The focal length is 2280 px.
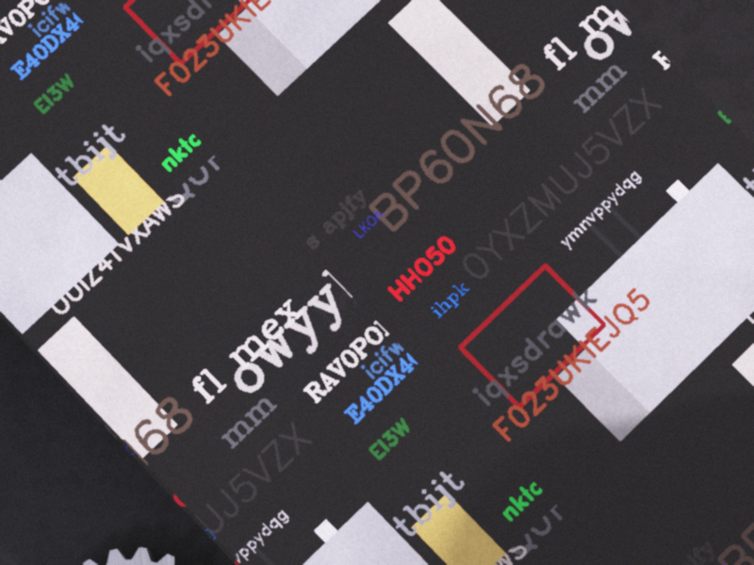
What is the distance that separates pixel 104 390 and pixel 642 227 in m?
0.135

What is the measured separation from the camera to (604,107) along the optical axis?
0.557 m

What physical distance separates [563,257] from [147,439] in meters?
0.109

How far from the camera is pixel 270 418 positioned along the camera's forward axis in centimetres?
54.4

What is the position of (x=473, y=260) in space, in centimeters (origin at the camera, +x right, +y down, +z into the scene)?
(2.3, -0.5, 55.0)

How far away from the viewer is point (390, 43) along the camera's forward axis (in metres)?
0.560

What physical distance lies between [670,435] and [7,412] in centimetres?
16.6

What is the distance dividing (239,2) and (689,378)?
0.143m

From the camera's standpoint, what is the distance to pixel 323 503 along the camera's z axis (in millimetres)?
540

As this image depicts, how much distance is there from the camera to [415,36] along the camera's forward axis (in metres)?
0.560

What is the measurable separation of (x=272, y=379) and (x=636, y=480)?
0.294 feet

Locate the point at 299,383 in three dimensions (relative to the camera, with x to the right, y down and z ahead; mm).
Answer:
(-19, 24, 546)

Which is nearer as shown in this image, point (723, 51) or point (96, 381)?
point (96, 381)

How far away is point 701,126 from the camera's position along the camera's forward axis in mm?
556

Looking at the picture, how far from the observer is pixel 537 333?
21.54 inches

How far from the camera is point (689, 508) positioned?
1.770ft

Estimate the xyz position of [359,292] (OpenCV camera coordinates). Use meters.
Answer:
(-0.004, 0.002, 0.549)

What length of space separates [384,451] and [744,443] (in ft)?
0.281

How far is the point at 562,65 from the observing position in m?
0.559
